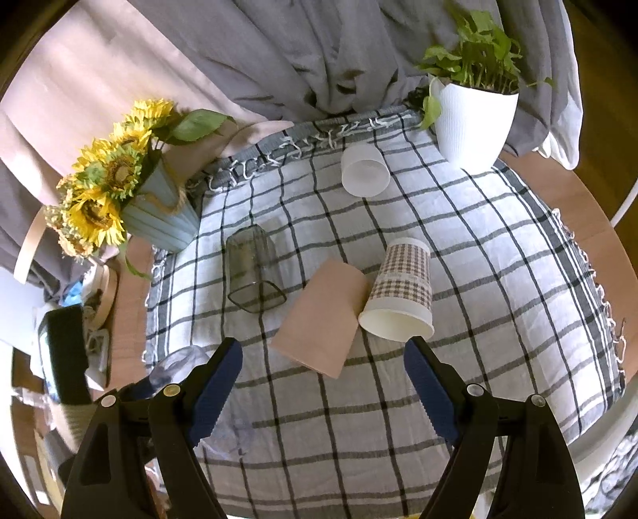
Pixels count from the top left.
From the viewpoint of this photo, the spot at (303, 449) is 0.217 m away.
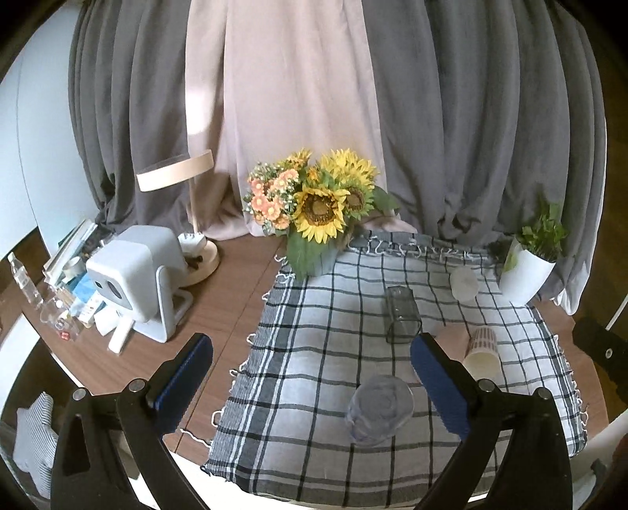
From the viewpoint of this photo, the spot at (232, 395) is 0.320 m away.
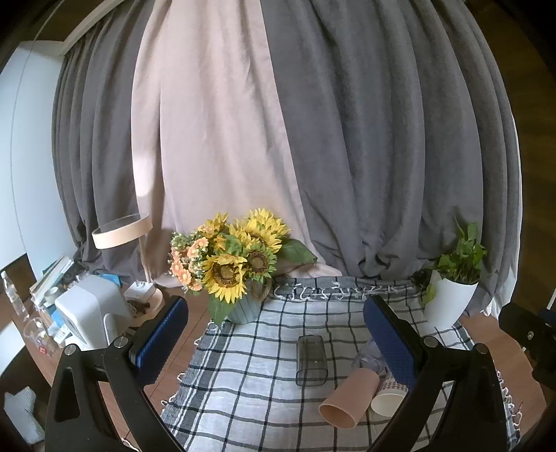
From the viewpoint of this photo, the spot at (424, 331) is 0.409 m away.
